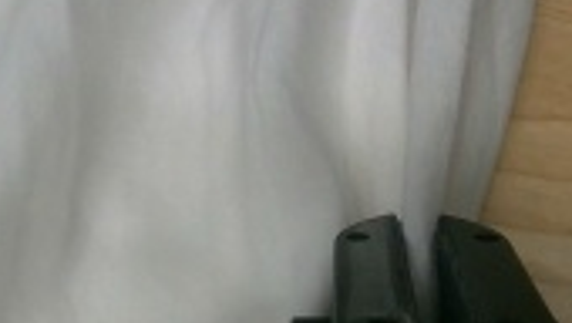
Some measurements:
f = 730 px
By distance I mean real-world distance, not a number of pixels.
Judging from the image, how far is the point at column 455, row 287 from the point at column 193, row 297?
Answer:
about 0.049 m
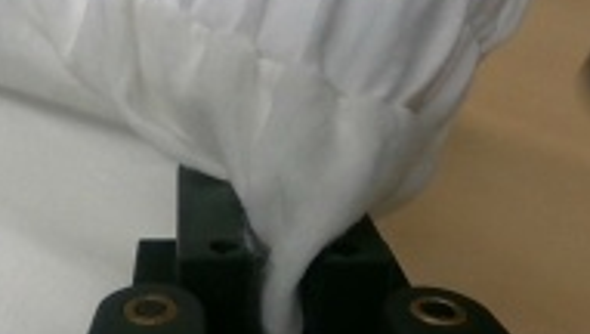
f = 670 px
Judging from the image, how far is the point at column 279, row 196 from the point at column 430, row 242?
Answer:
about 0.143 m
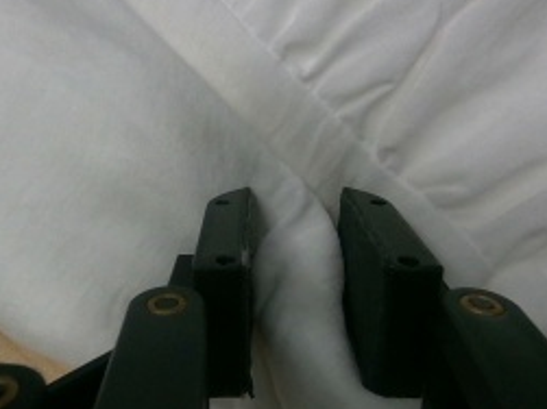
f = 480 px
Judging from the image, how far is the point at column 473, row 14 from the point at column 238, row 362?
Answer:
about 0.101 m
